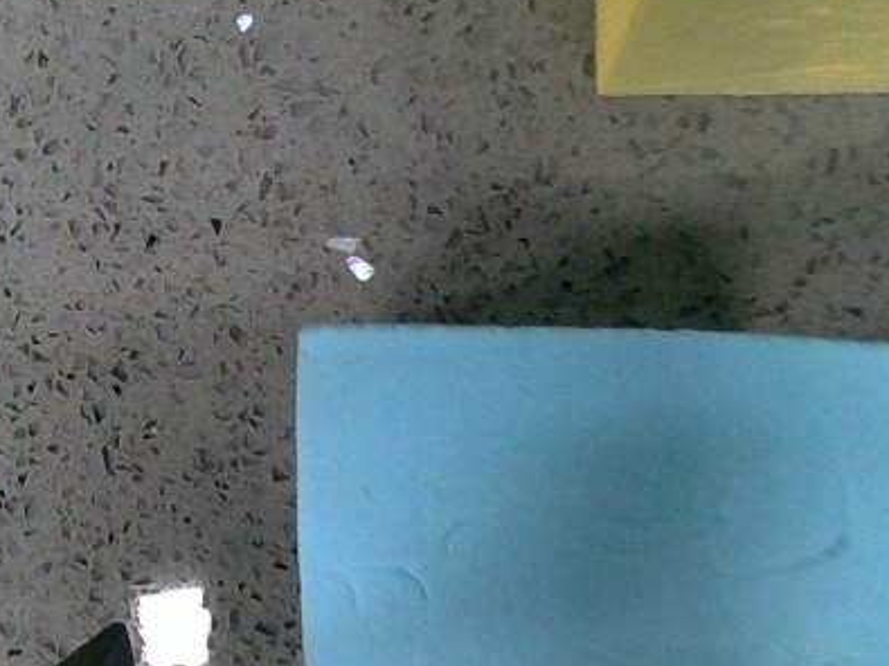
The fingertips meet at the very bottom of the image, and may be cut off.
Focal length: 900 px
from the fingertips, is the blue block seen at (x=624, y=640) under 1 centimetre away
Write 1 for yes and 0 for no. 0
